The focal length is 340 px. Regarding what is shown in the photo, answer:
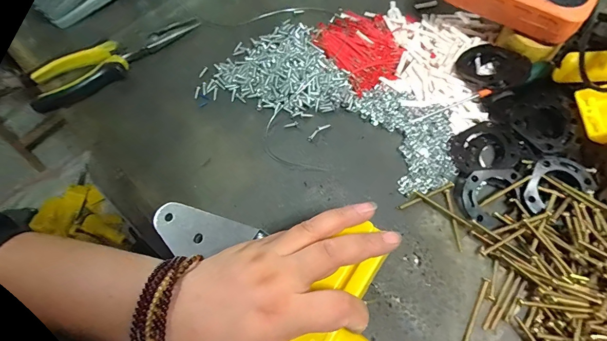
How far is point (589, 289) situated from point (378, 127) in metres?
0.213

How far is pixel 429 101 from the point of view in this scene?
0.345m

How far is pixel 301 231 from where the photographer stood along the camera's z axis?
238 mm

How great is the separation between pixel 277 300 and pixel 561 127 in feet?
0.980

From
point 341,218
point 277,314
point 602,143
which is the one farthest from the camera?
point 602,143

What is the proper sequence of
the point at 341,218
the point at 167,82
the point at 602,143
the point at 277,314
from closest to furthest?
the point at 277,314 < the point at 341,218 < the point at 602,143 < the point at 167,82

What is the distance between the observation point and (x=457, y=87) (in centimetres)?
34.5

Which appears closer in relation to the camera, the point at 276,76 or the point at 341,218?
the point at 341,218

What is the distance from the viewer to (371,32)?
37.9cm

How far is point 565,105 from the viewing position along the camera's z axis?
12.64 inches

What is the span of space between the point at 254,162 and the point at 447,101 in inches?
7.95

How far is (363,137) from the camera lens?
34.0 cm

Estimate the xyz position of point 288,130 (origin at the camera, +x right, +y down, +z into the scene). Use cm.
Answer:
(-1.5, -4.1, 34.3)

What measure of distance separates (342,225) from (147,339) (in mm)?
146

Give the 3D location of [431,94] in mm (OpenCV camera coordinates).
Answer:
(130, -77, 347)

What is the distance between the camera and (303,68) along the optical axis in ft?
1.162

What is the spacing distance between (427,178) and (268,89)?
180mm

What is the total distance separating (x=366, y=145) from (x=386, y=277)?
12.6 cm

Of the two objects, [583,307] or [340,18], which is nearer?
[583,307]

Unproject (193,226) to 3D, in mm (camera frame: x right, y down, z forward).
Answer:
(-95, 48, 294)

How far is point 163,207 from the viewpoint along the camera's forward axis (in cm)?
30.6

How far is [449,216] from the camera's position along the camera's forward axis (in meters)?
0.298

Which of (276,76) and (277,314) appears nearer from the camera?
(277,314)
